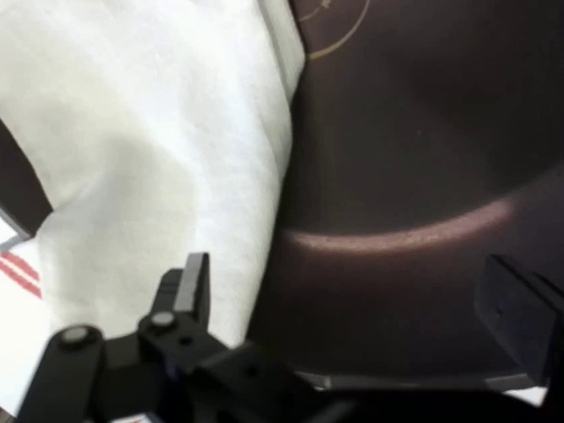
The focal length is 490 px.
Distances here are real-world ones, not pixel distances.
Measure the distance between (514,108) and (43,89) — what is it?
19.1 cm

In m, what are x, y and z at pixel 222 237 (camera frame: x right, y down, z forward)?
(-0.026, 0.011, 0.212)

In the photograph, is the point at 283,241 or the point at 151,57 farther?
the point at 283,241

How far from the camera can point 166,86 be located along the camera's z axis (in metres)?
0.20

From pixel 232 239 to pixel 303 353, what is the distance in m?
0.06

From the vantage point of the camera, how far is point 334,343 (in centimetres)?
20.6

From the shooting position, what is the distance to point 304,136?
217 mm

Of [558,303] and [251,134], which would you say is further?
[251,134]

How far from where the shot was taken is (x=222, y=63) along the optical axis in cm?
19.2

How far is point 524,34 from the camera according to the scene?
17.4cm

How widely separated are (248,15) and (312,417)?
14.9 cm

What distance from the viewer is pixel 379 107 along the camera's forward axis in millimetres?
202

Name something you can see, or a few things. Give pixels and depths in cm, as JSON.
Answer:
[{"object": "towel", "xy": [196, 111], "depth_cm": 20.1}]

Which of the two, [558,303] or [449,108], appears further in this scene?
[449,108]

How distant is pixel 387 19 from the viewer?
183 mm

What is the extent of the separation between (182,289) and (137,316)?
0.293 ft

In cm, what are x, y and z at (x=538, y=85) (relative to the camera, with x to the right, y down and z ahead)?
(9.0, -4.5, 18.1)

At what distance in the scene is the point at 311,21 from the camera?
0.19m
